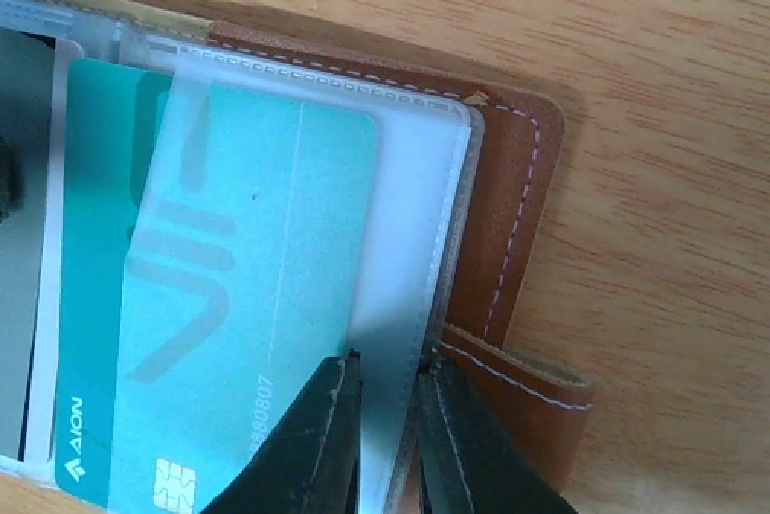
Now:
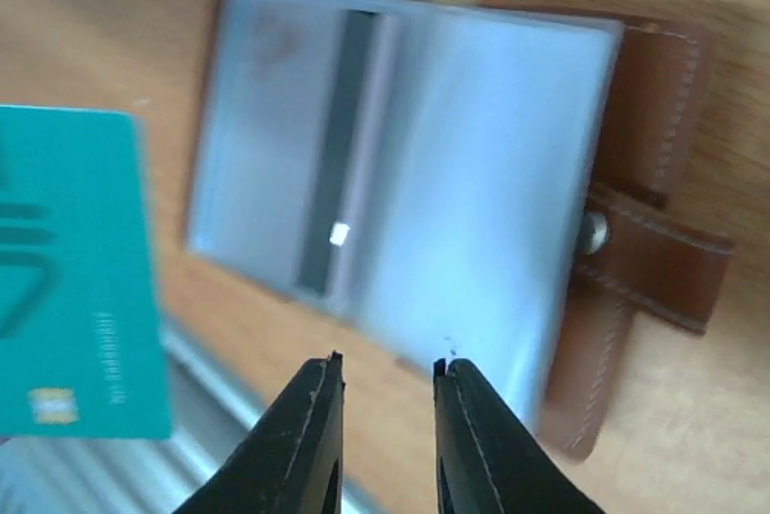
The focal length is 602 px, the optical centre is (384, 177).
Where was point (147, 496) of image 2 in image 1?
out of view
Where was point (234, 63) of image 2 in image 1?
out of view
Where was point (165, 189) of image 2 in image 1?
out of view
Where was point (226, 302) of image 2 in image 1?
out of view
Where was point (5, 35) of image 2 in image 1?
out of view
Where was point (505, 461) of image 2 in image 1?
on the gripper
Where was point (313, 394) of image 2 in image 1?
on the gripper
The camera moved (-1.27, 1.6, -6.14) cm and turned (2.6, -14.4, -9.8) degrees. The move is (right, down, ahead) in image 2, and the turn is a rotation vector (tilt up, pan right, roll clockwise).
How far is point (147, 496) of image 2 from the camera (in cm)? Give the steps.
Match in image 1: out of view, so can't triangulate
Depth ≈ 24.3 cm
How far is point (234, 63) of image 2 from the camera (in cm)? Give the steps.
Match in image 1: out of view, so can't triangulate
Depth ≈ 19.5 cm
